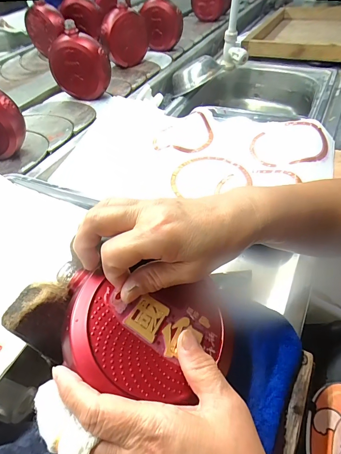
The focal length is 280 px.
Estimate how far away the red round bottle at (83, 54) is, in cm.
68.4
